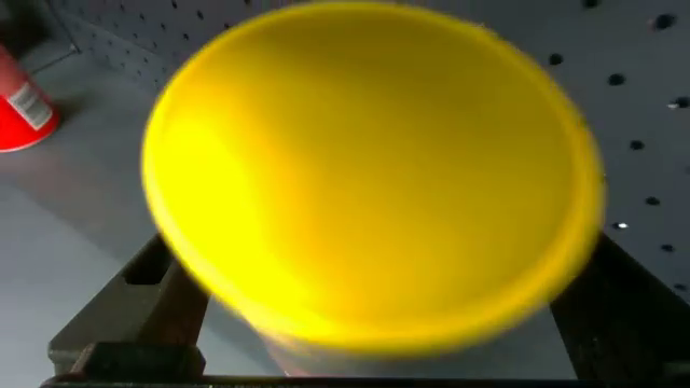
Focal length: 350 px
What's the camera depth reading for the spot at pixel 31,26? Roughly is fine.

0.41 m.

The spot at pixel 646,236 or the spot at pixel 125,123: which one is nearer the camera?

The spot at pixel 646,236.

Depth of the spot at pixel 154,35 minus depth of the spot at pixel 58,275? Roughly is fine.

0.07 m.

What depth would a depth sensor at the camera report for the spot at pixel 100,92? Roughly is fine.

0.37 m.

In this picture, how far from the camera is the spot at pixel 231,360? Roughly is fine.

0.22 m.

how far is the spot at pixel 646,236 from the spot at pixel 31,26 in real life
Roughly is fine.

0.60 m.

